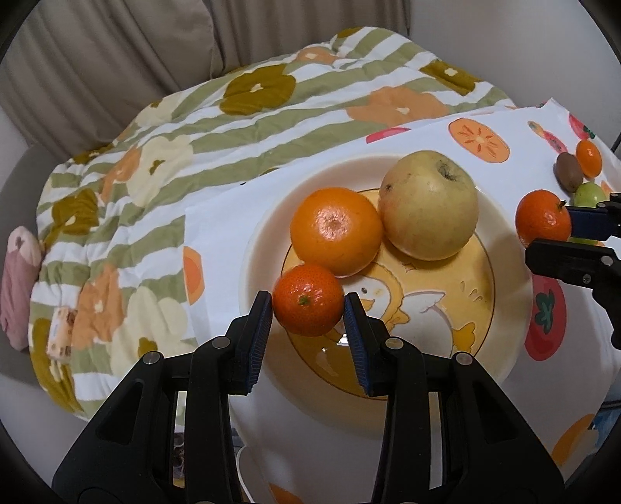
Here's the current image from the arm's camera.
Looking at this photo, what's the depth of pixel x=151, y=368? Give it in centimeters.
approximately 5.8 cm

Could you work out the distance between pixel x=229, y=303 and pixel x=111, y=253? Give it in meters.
approximately 0.555 m

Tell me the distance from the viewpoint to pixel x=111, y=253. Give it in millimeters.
approximately 479 mm

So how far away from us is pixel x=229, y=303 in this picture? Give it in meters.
approximately 0.173 m

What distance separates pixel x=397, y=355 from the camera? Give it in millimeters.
approximately 69 mm

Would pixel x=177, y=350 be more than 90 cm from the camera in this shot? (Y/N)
N

